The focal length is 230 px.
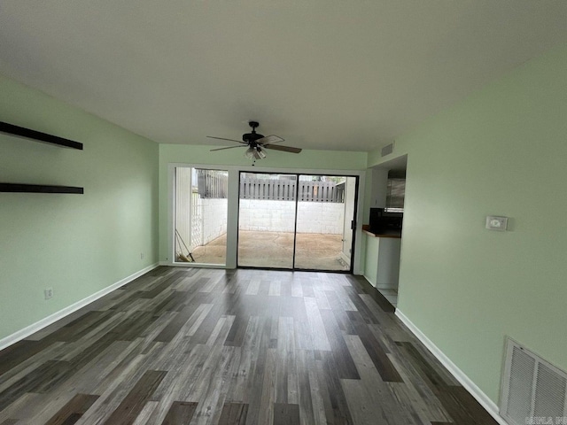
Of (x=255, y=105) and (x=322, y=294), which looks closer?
(x=255, y=105)

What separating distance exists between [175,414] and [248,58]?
244 centimetres

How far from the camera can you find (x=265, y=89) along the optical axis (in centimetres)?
206

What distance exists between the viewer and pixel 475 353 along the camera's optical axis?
180 cm

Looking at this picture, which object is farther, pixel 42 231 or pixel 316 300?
pixel 316 300

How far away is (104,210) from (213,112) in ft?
6.83

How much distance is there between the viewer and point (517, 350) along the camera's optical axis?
1.48m

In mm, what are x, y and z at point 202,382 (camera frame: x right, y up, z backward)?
(-624, -1312, -1794)

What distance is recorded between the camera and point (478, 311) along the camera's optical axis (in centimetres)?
179

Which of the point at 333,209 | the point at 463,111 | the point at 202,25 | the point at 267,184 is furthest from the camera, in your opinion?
the point at 333,209

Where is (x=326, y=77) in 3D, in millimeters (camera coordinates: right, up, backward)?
(335, 1055, -1820)

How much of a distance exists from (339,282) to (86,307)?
3.66 metres

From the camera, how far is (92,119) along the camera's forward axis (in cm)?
295

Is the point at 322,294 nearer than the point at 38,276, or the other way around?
the point at 38,276

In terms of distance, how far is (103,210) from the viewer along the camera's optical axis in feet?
10.5

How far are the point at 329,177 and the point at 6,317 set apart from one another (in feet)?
17.2

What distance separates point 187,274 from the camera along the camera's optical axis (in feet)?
14.1

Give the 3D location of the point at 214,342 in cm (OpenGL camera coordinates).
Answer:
(-68, -128, -230)

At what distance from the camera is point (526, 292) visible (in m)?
1.44

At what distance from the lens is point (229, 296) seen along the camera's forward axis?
3.39 metres

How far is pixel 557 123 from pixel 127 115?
154 inches

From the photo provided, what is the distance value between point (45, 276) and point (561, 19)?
173 inches

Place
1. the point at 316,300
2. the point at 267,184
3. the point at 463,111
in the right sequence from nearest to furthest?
the point at 463,111
the point at 316,300
the point at 267,184
